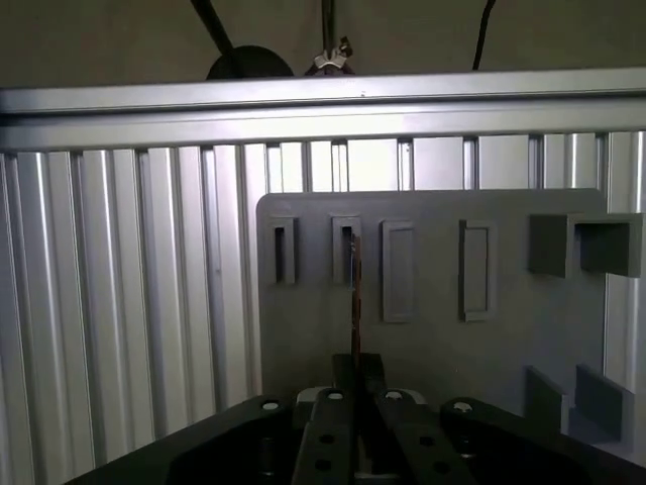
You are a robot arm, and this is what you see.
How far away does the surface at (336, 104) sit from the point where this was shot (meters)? 0.237 m.
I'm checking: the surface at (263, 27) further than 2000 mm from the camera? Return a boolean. False
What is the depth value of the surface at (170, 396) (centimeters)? It's about 25.0 cm away.
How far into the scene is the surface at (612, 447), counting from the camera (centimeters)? Its depth is about 20.6 cm.
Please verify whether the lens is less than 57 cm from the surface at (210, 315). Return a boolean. True
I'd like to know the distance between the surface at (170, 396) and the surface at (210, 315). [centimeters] Around 5.9 cm, point to point.
